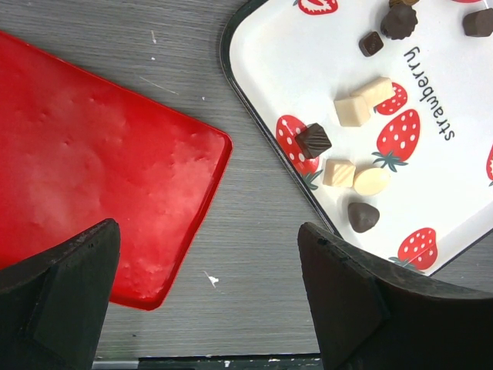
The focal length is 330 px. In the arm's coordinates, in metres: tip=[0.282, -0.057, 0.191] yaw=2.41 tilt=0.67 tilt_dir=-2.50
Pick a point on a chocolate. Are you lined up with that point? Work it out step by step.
Chocolate: pixel (481, 21)
Where the gripper would land if it went straight down: (181, 166)
Error right in the picture ≈ 0.278 m
Error up in the picture ≈ 0.134 m
Picture right, in the arm's axes = (cos(yaw), sin(yaw)) = (cos(2.41), sin(2.41)) = (-0.744, 0.668)
Picture up, in the arm's axes = (-sin(yaw), cos(yaw)) = (-0.668, -0.744)
Move = error right · picture right + error up · picture up = 0.278 · (-0.744, 0.668) + 0.134 · (-0.668, -0.744) = (-0.296, 0.086) m
Target = tip + move = (0.282, -0.057) + (-0.296, 0.086) = (-0.014, 0.029) m
Distance to move = √((-0.296)² + 0.086²) = 0.308 m
Lined up (within 0.02 m)? 0.308 ≥ 0.02, so no
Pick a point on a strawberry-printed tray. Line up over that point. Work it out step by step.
Strawberry-printed tray: pixel (450, 135)
Where the gripper would land if it went straight down: (181, 166)
Error right in the picture ≈ 0.284 m
Error up in the picture ≈ 0.028 m
Picture right, in the arm's axes = (cos(yaw), sin(yaw)) = (cos(2.41), sin(2.41)) = (-0.744, 0.668)
Picture up, in the arm's axes = (-sin(yaw), cos(yaw)) = (-0.668, -0.744)
Move = error right · picture right + error up · picture up = 0.284 · (-0.744, 0.668) + 0.028 · (-0.668, -0.744) = (-0.230, 0.169) m
Target = tip + move = (0.282, -0.057) + (-0.230, 0.169) = (0.052, 0.112) m
Distance to move = √((-0.230)² + 0.169²) = 0.285 m
Lined up to begin with (within 0.02 m)? 0.285 ≥ 0.02, so no
